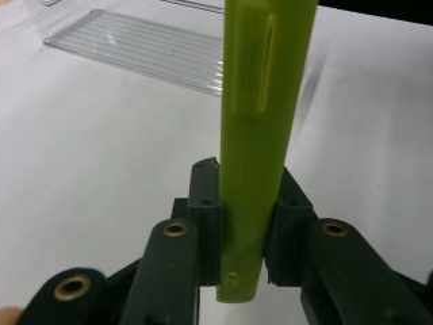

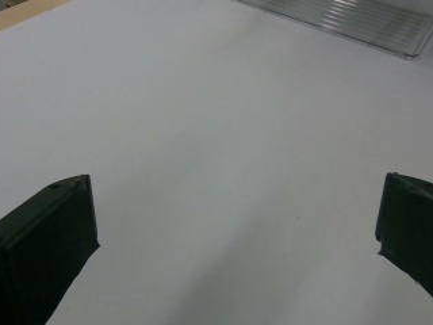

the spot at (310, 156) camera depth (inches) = 8.3
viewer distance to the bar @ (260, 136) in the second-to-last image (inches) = 2.7
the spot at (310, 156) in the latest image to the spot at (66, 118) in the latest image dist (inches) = 7.5
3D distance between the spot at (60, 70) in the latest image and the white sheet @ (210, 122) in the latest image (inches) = 6.2
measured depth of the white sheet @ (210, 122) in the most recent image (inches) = 9.1
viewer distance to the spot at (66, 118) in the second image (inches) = 9.1
